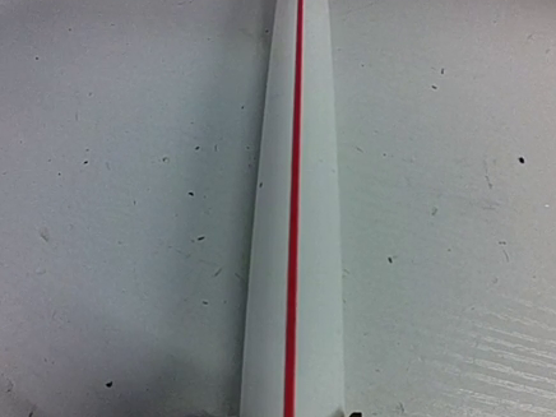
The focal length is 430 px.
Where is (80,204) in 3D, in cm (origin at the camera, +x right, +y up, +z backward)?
(-7.1, 0.2, -14.6)

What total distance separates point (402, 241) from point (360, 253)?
1.4 cm

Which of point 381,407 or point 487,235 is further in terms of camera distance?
point 487,235

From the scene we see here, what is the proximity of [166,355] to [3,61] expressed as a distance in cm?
20.9

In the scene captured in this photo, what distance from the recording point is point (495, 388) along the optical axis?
9.9cm

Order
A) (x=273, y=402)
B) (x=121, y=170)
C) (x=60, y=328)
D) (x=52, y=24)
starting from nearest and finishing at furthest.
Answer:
(x=273, y=402) < (x=60, y=328) < (x=121, y=170) < (x=52, y=24)

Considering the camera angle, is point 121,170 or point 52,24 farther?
point 52,24

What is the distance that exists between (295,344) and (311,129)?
78mm

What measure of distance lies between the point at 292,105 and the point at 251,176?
33mm

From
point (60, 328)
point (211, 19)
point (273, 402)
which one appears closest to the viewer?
point (273, 402)

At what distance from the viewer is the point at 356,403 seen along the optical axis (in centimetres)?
10.2

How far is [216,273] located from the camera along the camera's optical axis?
0.416 feet

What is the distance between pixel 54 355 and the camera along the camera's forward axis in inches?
4.54

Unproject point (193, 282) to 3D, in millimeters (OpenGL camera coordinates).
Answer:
(-25, -22, -126)

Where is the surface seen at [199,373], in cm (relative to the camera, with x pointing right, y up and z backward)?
(-2.1, -4.4, -11.0)

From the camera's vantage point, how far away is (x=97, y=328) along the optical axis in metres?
0.12

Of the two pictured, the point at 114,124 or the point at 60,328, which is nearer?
the point at 60,328

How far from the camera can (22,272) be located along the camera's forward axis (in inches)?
5.21

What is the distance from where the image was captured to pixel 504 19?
19.3cm

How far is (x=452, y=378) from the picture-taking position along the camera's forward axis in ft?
0.34

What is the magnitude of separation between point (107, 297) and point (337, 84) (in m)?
0.12

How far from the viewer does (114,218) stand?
141 millimetres

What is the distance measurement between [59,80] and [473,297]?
203 millimetres
